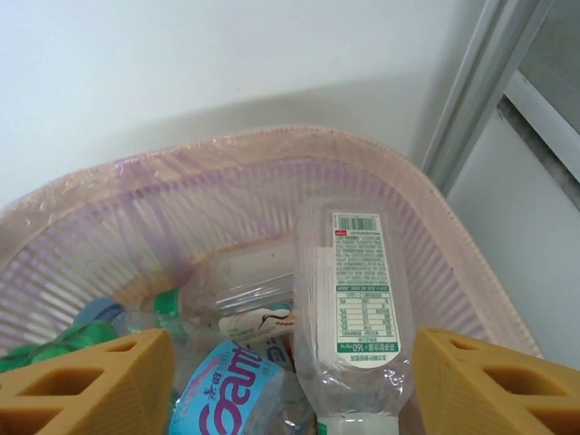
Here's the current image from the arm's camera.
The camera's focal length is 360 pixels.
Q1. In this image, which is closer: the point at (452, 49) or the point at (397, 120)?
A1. The point at (452, 49)

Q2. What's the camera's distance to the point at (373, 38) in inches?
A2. 12.5 inches

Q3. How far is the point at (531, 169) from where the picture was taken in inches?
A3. 15.1 inches

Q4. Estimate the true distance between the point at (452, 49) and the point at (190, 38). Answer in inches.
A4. 9.6 inches

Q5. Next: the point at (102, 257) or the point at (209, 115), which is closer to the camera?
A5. The point at (102, 257)

